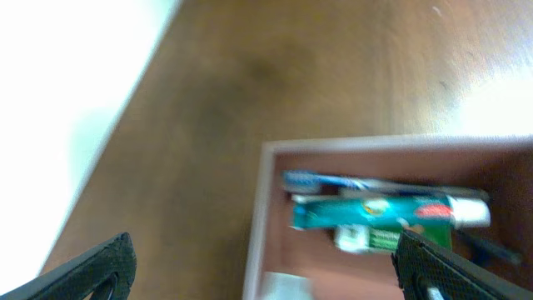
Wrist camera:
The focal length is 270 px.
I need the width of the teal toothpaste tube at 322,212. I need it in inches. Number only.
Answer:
0.9
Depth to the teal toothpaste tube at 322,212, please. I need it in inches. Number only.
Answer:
9.3
